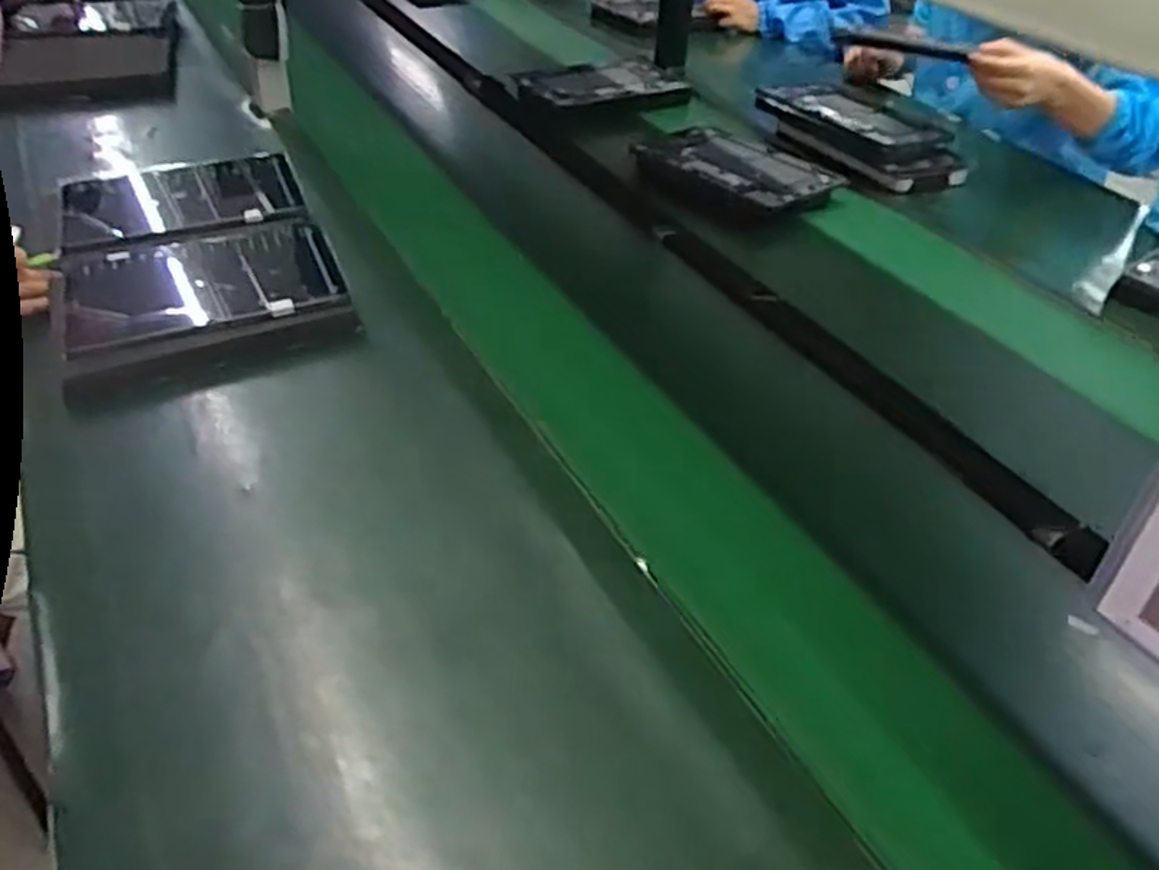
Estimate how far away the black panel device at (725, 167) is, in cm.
136.3
